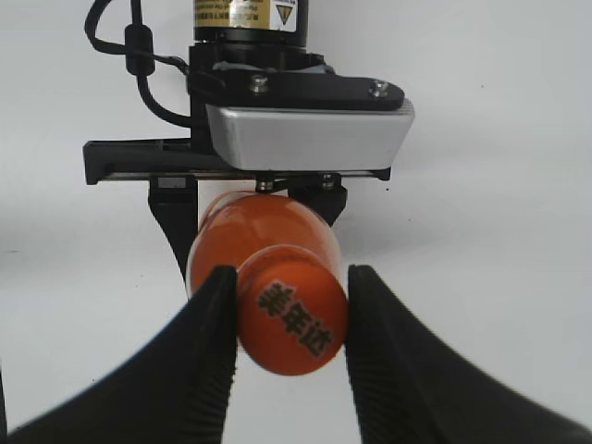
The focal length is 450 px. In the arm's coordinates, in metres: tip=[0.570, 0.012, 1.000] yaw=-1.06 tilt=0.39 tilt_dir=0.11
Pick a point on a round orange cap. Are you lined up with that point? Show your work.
Round orange cap: pixel (294, 317)
Where the gripper would land: (293, 301)
Offset right in the image ≈ -0.001 m
Offset up in the image ≈ 0.000 m
Image right, in the arm's axes = (cos(yaw), sin(yaw)) = (cos(-1.06), sin(-1.06)) = (0.489, -0.872)
Image up, in the arm's axes = (-sin(yaw), cos(yaw)) = (0.872, 0.489)
Move = offset right × image right + offset up × image up = -0.001 × (0.489, -0.872) + 0.000 × (0.872, 0.489) = (0.000, 0.001) m
New position = tip + move = (0.570, 0.012) + (0.000, 0.001) = (0.570, 0.013) m
Length of the move = √(0.000² + 0.001²) = 0.001 m
Lined up (within 0.02 m)? 0.001 < 0.02, so yes
